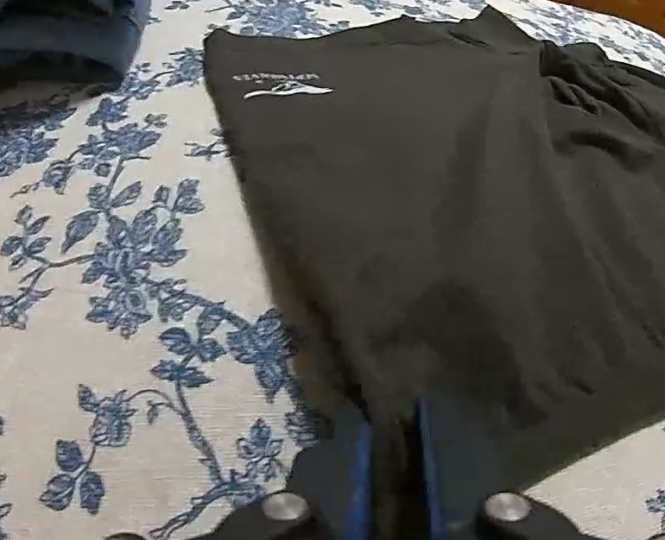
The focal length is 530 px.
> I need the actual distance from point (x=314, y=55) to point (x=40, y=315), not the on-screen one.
Roughly 18.5 cm in a straight line.
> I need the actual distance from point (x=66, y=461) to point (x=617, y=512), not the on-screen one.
Roughly 14.2 cm in a straight line.
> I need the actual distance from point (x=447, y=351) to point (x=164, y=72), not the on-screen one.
Roughly 18.8 cm in a straight line.
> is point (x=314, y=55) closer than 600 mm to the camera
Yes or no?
yes
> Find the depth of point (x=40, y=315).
13.8 cm.
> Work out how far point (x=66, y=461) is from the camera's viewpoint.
About 11.2 cm.
